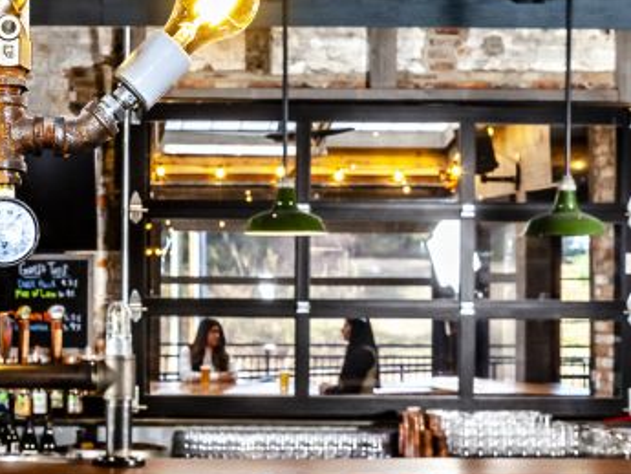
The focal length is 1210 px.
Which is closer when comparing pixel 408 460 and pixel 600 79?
pixel 408 460

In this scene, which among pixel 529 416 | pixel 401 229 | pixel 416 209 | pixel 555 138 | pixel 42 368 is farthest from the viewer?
pixel 401 229

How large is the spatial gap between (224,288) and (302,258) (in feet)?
16.4

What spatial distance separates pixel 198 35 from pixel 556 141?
693 centimetres

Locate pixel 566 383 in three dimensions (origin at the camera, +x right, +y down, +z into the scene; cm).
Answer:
(166, 102, 905)

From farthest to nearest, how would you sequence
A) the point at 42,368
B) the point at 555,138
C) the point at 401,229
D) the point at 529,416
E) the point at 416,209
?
1. the point at 401,229
2. the point at 555,138
3. the point at 416,209
4. the point at 529,416
5. the point at 42,368

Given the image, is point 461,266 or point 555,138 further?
point 555,138

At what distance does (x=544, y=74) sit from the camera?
335 inches

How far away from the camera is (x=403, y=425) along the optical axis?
6624mm

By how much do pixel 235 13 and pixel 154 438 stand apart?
432 centimetres

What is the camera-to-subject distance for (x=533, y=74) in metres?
8.48

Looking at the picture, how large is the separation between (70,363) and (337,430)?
6.91ft

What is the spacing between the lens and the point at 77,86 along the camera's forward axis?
7.82 m

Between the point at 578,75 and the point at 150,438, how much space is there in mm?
3744

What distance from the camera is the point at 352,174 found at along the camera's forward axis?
35.2 feet

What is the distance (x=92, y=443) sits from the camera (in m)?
6.81

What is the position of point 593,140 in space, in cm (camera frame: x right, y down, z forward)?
(178, -64, 887)

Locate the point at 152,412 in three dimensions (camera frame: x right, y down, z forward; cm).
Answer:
(-100, 109, 754)

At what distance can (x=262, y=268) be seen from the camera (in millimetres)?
13212

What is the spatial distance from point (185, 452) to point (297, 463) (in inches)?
33.1

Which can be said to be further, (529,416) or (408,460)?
(529,416)

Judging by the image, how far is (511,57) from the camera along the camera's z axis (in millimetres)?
8449

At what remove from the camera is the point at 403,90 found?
8181 millimetres
